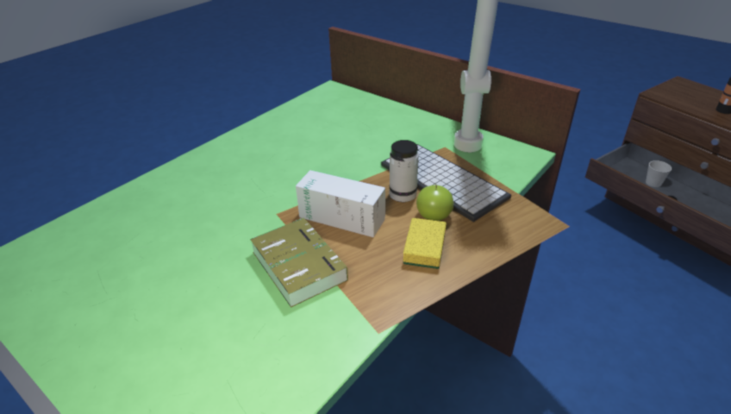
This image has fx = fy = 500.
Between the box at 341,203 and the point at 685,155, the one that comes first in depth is the box at 341,203.
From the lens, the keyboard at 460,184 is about 117 centimetres away.
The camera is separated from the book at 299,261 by 95 centimetres.
